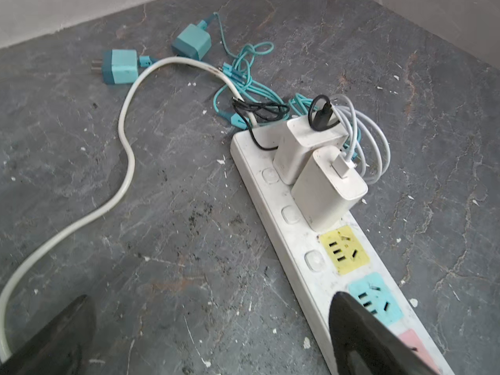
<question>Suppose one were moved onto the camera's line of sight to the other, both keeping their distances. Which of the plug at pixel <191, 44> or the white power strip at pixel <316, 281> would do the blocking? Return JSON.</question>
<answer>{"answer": "the white power strip"}</answer>
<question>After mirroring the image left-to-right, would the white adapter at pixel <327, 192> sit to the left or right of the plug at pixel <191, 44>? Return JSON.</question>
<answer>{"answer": "left"}</answer>
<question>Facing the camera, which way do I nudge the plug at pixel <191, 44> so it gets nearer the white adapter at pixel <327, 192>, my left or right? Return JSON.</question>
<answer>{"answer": "left"}</answer>
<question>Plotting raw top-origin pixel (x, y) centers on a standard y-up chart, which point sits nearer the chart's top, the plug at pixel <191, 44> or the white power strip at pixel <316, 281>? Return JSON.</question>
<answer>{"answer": "the white power strip"}</answer>
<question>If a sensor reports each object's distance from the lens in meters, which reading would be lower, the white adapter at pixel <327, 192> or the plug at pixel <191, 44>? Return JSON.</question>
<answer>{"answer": "the white adapter"}</answer>
